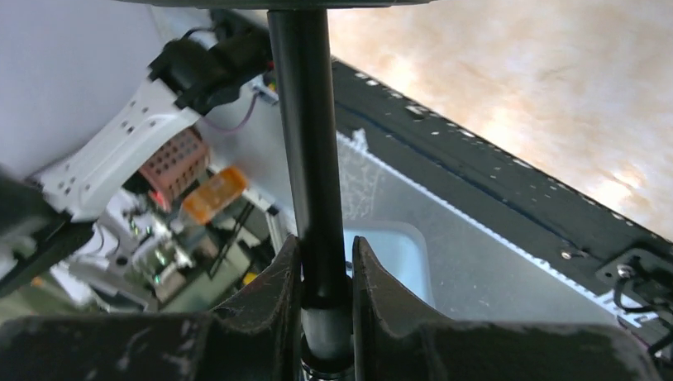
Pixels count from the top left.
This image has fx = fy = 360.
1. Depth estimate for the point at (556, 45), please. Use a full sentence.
The point at (556, 45) appears at a camera distance of 27.1cm.
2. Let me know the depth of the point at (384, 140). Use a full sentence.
The distance from the camera to the point at (384, 140) is 46.7cm.
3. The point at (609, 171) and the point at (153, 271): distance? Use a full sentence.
The straight-line distance between the point at (609, 171) and the point at (153, 271) is 357.3cm.
